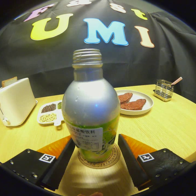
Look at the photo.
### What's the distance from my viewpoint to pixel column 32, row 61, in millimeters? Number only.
389

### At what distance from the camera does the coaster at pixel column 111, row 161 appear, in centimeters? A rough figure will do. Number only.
12

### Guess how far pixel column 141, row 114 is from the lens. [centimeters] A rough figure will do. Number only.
26

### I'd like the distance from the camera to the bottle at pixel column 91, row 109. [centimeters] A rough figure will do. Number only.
7

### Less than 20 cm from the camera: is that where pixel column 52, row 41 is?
no

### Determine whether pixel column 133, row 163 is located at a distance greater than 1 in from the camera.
yes

